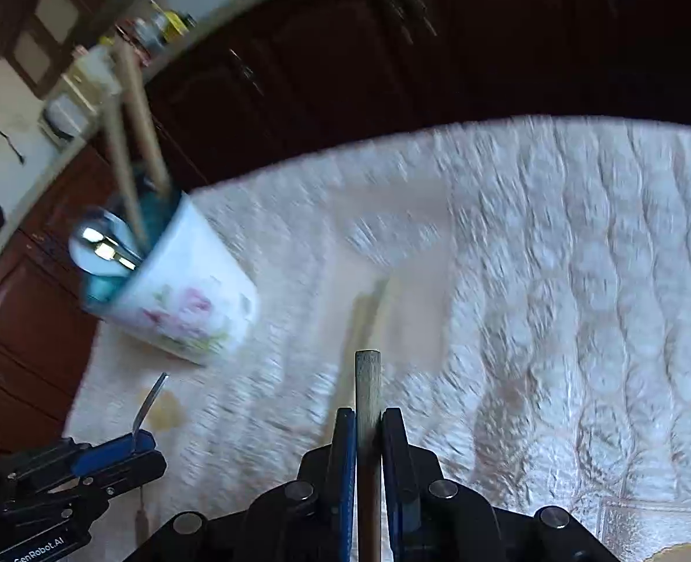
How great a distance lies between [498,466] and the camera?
0.144m

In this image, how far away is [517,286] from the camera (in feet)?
0.647

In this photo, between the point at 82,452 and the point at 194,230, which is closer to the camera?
the point at 82,452

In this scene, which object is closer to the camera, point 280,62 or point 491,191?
point 491,191

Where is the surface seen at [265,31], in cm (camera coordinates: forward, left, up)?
(67.8, 18.9, 59.1)

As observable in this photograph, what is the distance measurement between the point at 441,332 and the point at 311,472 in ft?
0.453

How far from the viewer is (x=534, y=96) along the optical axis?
0.643 metres

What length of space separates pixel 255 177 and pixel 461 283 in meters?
0.224

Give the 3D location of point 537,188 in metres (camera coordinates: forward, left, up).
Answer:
(0.202, -0.121, 0.062)

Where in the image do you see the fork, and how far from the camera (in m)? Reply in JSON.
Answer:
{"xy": [148, 404], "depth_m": 0.249}

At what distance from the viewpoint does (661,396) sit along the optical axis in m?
0.122

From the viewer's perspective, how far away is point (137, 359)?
13.22 inches

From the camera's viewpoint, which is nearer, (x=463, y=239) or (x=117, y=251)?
(x=463, y=239)

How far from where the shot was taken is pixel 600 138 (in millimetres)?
181

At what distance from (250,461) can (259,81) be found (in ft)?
2.874

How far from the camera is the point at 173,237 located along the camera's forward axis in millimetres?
214

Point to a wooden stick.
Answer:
[368,381]

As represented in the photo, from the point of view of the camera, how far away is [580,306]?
0.565ft

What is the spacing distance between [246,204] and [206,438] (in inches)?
8.40

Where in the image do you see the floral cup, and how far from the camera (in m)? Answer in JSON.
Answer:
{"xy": [181, 312], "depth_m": 0.233}
